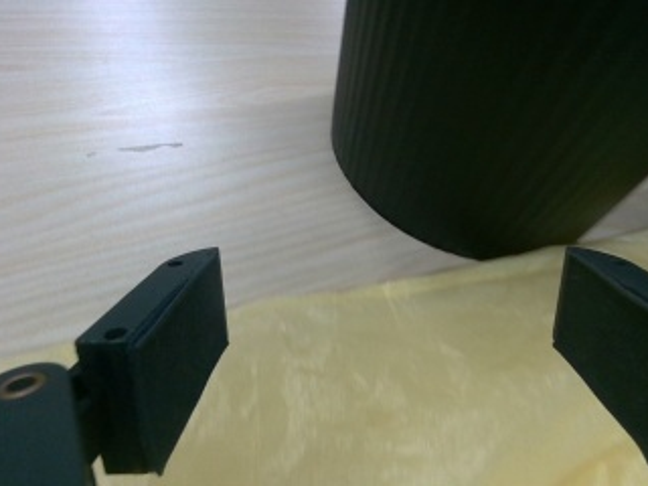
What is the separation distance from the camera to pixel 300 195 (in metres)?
0.265

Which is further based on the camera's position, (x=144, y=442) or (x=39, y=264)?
(x=39, y=264)

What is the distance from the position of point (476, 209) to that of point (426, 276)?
0.151ft

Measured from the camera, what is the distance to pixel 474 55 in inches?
6.64

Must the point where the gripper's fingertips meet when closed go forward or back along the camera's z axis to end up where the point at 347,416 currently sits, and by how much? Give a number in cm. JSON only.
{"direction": "forward", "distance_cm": 7.7}

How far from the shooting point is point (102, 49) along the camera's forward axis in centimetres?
32.5

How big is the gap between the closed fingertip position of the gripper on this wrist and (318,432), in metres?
0.104

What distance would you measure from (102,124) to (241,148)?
0.084 metres

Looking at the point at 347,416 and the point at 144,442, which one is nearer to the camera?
the point at 144,442

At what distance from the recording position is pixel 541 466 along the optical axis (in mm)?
187

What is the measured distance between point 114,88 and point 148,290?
27.0 centimetres

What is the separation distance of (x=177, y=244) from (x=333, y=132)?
12.3 cm

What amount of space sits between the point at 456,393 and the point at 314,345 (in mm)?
71

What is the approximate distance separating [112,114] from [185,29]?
0.119 m

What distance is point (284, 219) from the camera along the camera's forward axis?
252 millimetres

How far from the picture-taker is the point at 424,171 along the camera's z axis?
221mm

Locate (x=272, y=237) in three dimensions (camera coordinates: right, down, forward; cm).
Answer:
(-2.8, -0.3, 24.2)

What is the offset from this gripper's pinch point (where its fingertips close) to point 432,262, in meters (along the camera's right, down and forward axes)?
(0.044, 0.003, 0.137)

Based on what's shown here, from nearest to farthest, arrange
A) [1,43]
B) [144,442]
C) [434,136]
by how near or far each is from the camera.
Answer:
[144,442] → [434,136] → [1,43]

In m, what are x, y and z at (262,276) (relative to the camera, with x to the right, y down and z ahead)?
(-0.031, 0.017, 0.227)

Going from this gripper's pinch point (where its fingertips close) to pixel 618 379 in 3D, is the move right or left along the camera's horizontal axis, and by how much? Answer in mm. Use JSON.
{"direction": "right", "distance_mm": 33}

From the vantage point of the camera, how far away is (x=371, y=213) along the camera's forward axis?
0.868 feet

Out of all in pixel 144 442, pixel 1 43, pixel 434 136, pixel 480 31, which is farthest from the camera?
pixel 1 43

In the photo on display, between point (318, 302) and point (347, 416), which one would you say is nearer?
point (347, 416)

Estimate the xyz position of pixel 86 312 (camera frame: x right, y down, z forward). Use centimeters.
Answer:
(-10.5, 3.1, 20.3)

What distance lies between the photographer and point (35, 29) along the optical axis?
32.7 cm

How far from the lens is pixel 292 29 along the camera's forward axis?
385mm
